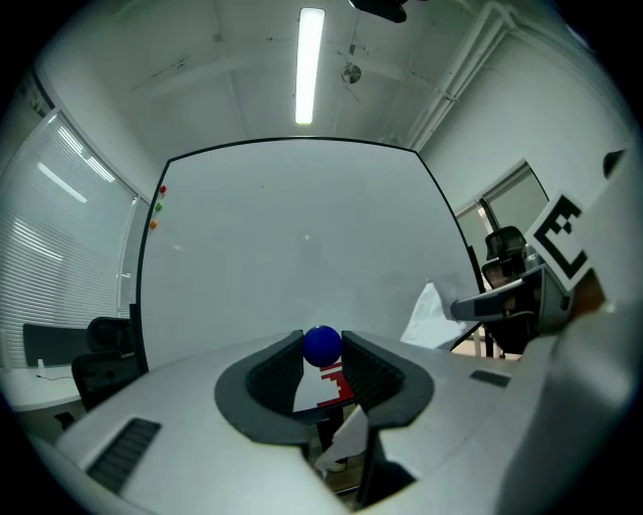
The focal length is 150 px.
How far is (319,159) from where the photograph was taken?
1.627 ft

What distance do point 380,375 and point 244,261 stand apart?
36.4 centimetres

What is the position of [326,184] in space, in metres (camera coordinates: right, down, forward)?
(0.016, -0.236, 0.462)

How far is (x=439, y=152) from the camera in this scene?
68.41 inches

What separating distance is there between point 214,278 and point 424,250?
2.047 feet

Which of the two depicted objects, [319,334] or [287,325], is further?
[287,325]

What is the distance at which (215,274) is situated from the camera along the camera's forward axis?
32.8 centimetres

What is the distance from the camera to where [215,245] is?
349mm

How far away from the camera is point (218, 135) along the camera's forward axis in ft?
5.52

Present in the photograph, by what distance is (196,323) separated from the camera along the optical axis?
287mm

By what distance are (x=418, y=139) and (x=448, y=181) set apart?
805mm

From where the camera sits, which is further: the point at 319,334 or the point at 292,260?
the point at 292,260

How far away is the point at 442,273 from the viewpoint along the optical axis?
1.443 ft

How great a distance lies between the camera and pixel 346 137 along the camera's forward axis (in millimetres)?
2157

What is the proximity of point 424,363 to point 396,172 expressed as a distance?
0.69m

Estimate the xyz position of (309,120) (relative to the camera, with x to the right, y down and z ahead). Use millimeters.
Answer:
(-130, -1595, 1403)

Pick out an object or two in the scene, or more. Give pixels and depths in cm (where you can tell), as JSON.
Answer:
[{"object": "paper", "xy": [429, 320]}, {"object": "small round blue magnet", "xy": [323, 346], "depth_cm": 10.1}]

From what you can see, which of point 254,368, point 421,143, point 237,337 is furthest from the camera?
point 421,143
